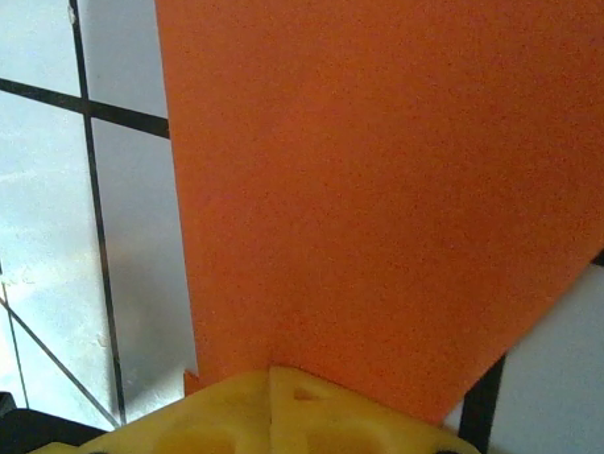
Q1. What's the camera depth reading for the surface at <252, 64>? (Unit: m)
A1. 0.075

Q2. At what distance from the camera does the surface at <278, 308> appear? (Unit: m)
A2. 0.087

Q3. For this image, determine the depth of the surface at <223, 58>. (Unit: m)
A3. 0.079

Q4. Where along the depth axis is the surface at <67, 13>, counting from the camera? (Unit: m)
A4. 0.113

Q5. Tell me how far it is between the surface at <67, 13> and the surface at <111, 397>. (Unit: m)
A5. 0.111

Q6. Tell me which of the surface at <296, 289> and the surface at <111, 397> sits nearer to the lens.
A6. surface at <296, 289>

